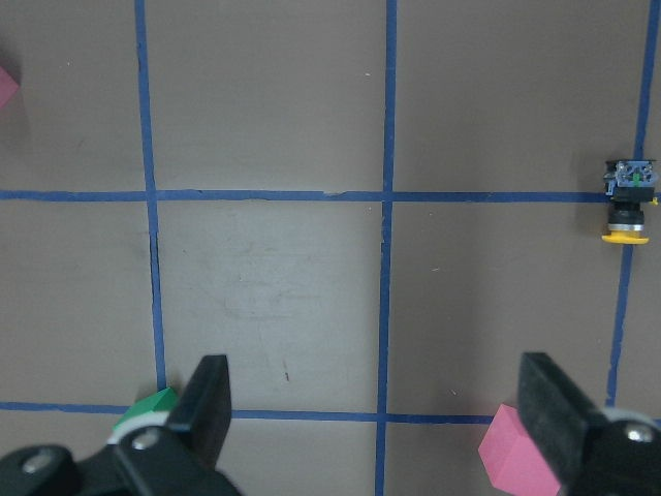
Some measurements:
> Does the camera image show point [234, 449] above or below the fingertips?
Below.
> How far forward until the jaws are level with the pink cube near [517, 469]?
~0.254 metres.
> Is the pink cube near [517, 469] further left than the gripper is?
No.
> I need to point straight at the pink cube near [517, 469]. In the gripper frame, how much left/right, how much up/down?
Right by 0.150 metres / down by 0.227 metres.
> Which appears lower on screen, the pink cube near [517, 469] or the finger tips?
The pink cube near [517, 469].
